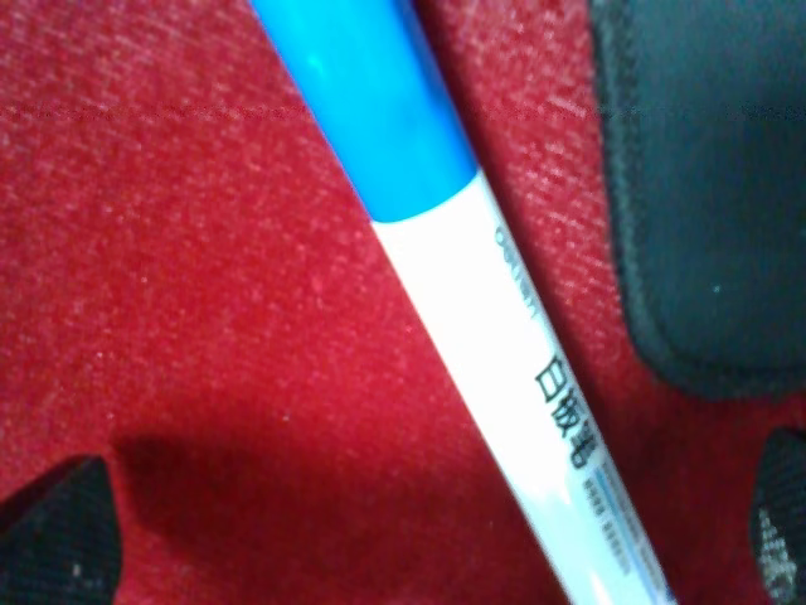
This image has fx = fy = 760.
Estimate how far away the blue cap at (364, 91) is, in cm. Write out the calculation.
Actual size ~ 1.5 cm
Endpoints: (315, 118), (432, 56)
Size in the image = sqrt((432 - 315)**2 + (118 - 56)**2) = 132 px
Depth = focal length * actual size / size in the image = 760 * 1.5 / 132 = 8.6 cm
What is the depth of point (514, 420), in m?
0.11
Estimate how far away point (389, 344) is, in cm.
11.8
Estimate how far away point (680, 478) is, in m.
0.13
